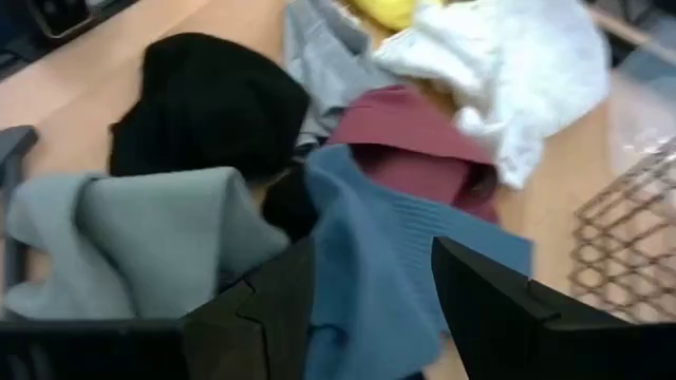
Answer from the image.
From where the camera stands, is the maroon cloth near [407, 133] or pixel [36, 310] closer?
pixel [36, 310]
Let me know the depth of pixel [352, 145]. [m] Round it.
0.24 m
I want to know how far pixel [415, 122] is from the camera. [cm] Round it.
25 cm
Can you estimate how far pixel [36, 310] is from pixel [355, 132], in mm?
198 mm
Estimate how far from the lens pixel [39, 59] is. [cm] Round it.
26 cm
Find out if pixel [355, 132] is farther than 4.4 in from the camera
yes
